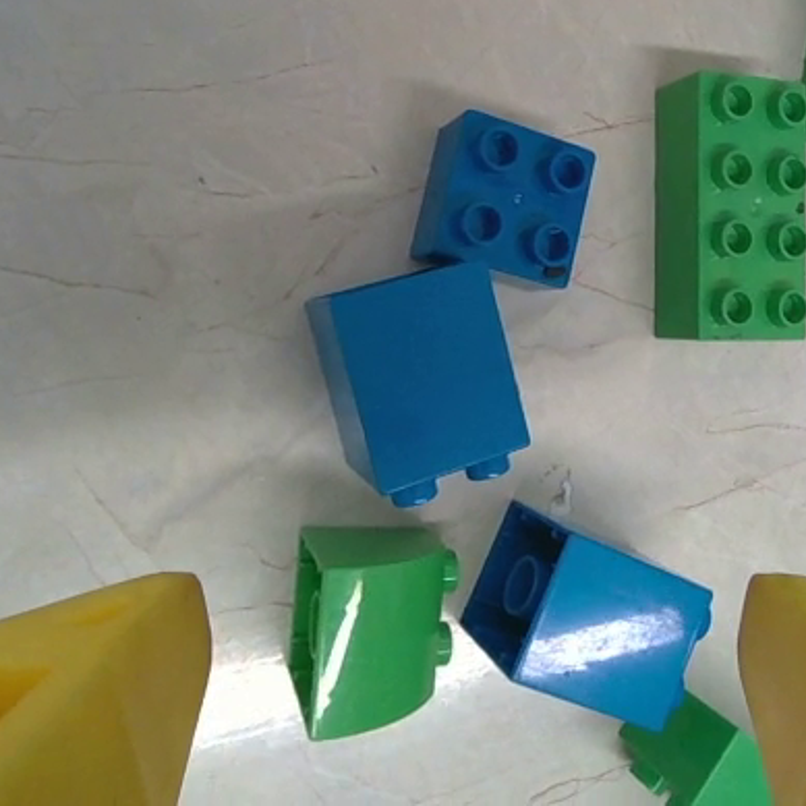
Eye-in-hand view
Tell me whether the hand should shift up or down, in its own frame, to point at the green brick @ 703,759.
down
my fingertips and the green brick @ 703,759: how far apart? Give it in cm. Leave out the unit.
12.1
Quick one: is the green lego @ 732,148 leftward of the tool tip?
Nope
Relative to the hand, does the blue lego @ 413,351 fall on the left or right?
left
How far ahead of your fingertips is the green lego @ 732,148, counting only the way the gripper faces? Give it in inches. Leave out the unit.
4.8
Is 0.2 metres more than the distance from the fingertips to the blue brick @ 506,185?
Yep
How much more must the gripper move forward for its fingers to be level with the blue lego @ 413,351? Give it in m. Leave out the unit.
0.066
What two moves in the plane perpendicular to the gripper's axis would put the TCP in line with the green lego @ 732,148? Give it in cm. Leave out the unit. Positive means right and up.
6.2, 2.3
